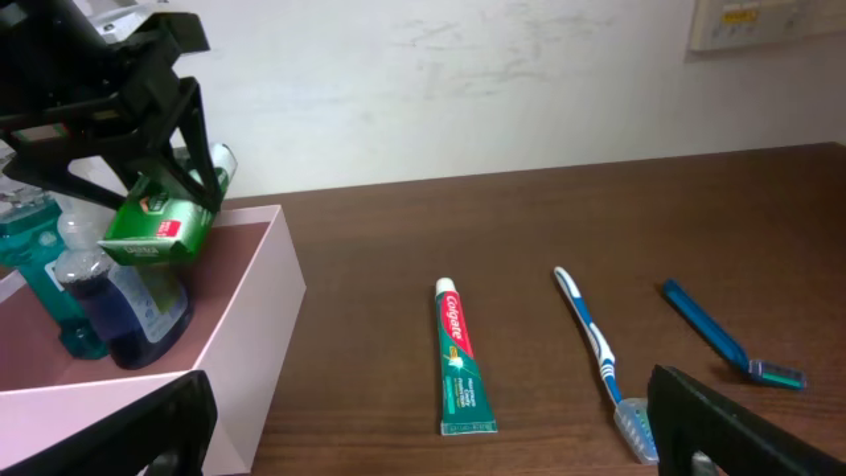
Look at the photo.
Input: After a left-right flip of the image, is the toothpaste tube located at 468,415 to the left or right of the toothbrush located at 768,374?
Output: right
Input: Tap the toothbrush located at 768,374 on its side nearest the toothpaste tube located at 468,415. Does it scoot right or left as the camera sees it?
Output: right
